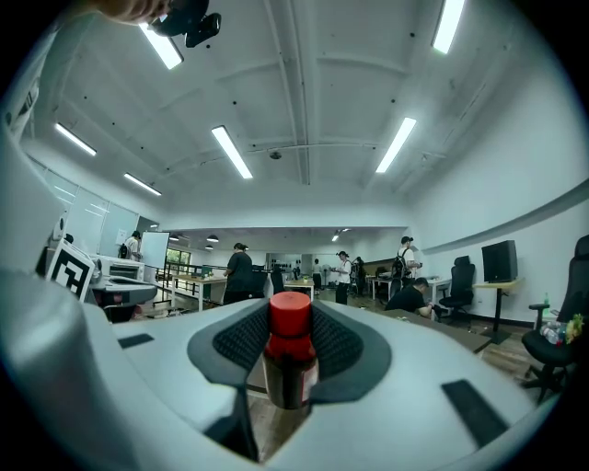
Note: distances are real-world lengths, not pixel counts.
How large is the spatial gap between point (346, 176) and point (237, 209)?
3.154 metres

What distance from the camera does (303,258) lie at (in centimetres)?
562.4

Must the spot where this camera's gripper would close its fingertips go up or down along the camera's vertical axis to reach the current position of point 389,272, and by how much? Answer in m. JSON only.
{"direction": "down", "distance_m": 1.275}

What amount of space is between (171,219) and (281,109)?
505.1 cm

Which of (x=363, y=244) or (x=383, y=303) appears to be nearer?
(x=383, y=303)

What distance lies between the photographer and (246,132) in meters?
2.324

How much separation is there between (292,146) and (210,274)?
312.5 cm

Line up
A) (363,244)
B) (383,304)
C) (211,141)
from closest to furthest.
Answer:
(211,141) < (383,304) < (363,244)

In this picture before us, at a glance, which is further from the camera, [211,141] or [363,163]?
[363,163]

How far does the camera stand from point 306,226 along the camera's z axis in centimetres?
344.1

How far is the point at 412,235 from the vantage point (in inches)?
118.18

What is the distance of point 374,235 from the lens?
5.391 metres

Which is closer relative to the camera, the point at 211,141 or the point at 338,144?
the point at 338,144

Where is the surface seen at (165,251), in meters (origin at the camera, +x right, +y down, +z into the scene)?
(-3.041, 0.452, 2.577)

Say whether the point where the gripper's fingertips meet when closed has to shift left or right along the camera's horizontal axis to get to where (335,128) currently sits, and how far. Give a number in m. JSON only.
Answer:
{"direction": "right", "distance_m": 0.773}

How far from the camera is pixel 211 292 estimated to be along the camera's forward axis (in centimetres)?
319.9

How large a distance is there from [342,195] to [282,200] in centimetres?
164.1

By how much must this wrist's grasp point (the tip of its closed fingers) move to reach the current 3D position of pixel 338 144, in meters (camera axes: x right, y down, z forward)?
(0.723, -1.464, 1.850)

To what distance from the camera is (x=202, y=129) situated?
214.0 centimetres

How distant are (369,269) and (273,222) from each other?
187.49 inches

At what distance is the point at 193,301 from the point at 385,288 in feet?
21.391

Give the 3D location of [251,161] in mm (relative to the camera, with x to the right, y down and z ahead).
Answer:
(-1049, -1784, 3175)

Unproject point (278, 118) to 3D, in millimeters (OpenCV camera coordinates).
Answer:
(-271, -2040, 2053)

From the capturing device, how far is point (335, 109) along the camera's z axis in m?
1.784

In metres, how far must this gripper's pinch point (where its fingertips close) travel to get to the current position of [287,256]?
5.688

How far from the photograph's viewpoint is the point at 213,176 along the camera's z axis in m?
3.733

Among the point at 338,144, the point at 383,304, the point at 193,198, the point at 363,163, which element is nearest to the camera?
the point at 338,144
